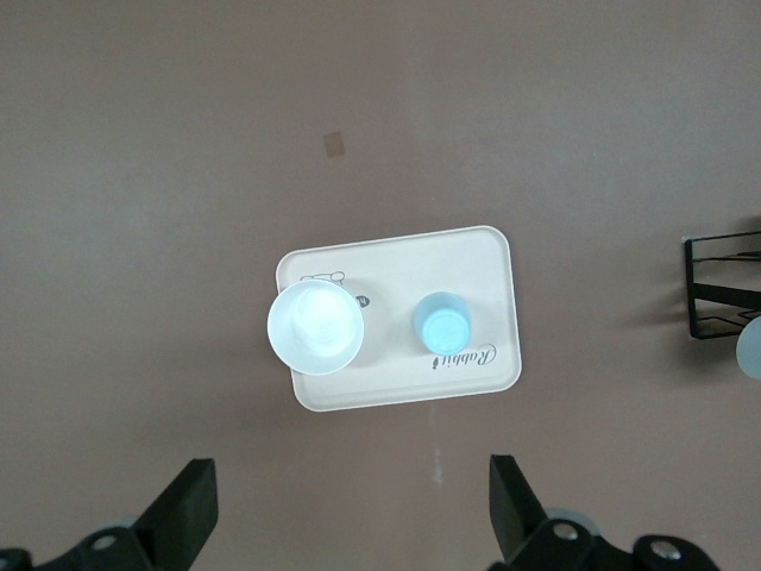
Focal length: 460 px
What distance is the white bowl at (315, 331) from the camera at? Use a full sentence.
Measured from the camera, the white bowl at (315, 331) is 0.603 meters away.
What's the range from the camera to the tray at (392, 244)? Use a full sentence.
The z-distance from the camera to the tray at (392, 244) is 0.602 meters.
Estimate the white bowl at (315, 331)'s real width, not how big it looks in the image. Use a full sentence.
The breadth of the white bowl at (315, 331) is about 0.119 meters.
